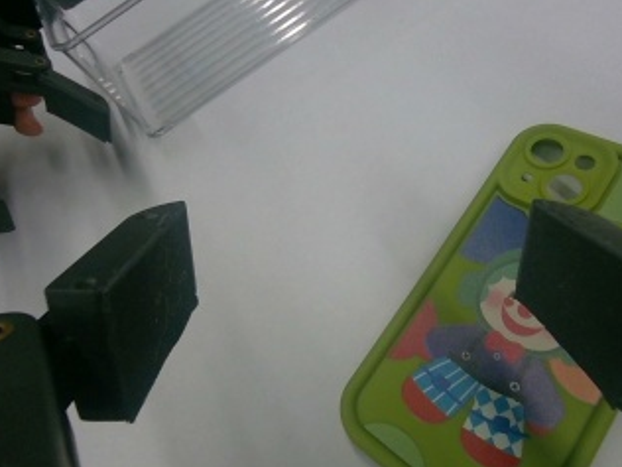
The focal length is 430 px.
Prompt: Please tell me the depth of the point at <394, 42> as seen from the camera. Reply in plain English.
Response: Looks like 9.7 inches.

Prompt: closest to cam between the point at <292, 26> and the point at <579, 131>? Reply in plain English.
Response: The point at <579, 131> is closer.

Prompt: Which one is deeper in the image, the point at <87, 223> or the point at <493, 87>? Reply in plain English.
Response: The point at <87, 223>, by depth.

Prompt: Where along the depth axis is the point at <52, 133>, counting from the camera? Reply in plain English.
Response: Maybe 12.3 inches.

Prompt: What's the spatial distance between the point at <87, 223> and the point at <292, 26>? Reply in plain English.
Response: About 7.0 inches.

